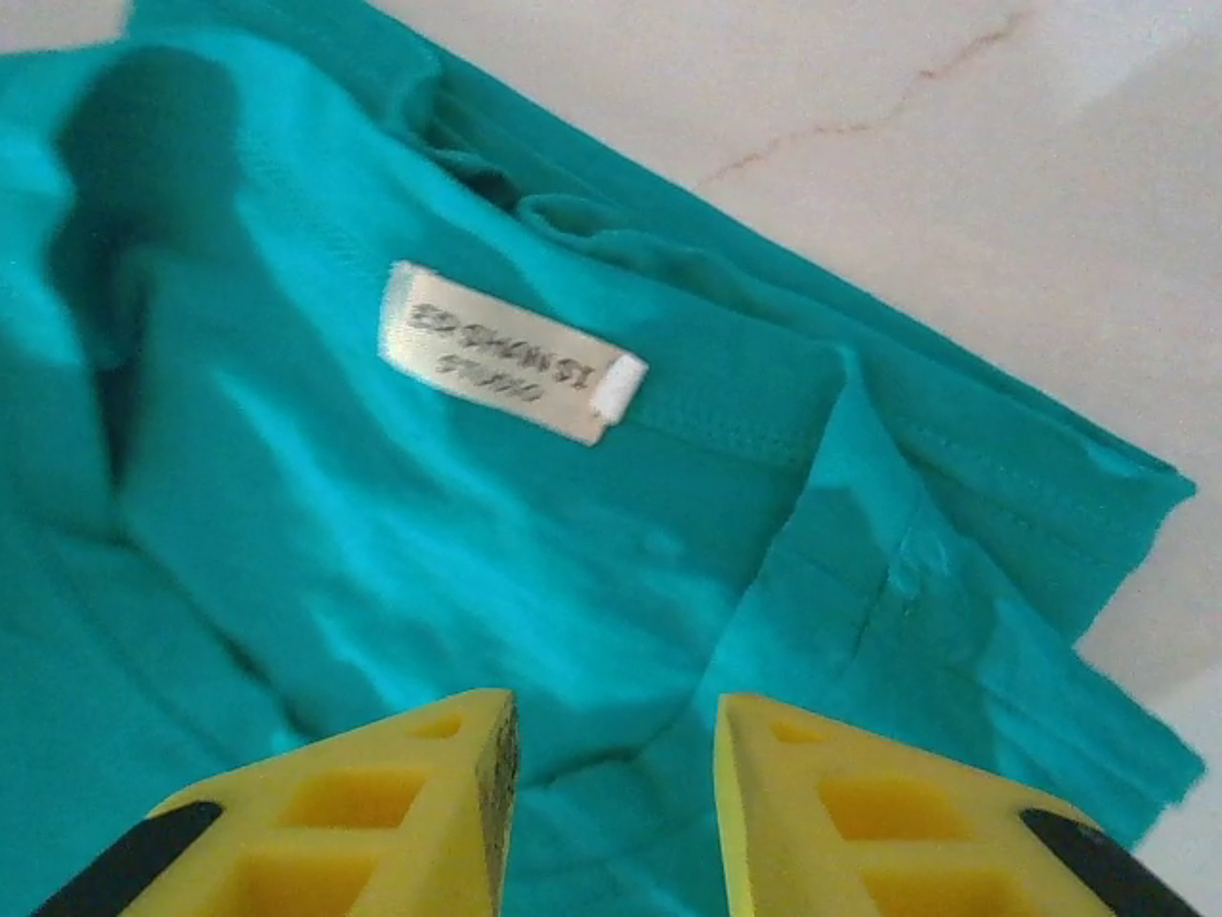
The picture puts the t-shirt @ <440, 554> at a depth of 13.2 centimeters.
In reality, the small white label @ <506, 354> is 1.6 centimeters wide.
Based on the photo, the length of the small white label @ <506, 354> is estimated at 4.1 centimeters.
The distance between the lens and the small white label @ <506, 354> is 11.8 centimeters.
